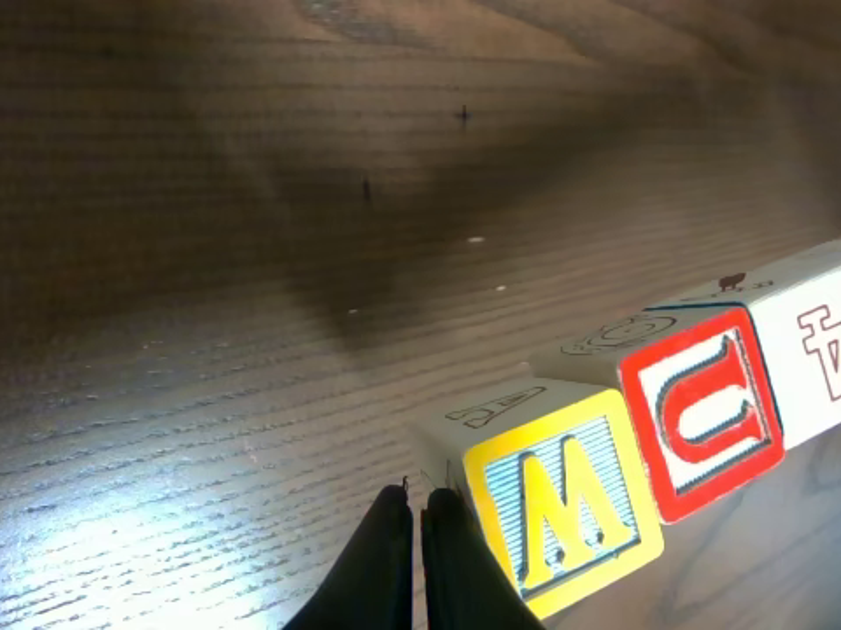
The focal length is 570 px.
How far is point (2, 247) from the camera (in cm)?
10.9
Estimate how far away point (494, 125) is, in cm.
17.2
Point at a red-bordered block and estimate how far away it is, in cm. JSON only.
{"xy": [694, 377], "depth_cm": 10.1}
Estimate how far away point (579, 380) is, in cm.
10.9
